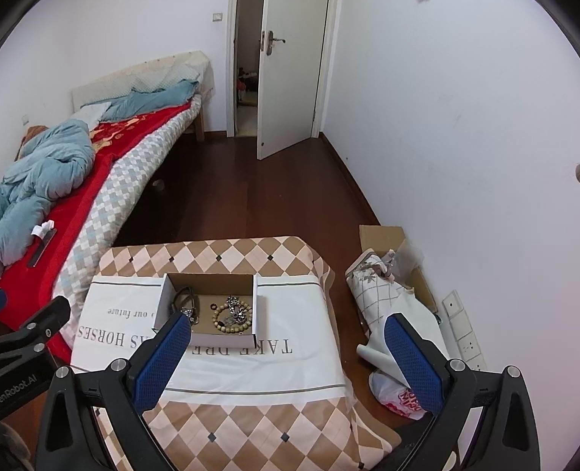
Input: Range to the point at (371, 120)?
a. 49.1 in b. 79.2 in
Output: a
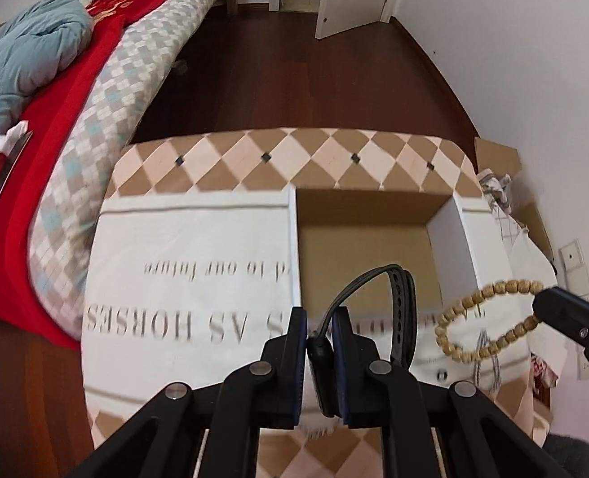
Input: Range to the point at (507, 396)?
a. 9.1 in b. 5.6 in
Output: a
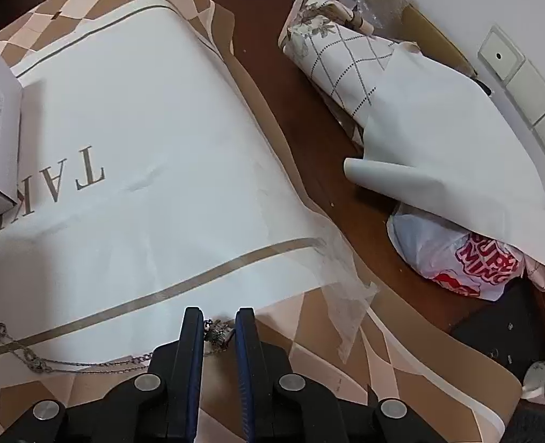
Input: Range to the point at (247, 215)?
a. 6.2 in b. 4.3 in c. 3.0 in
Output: a
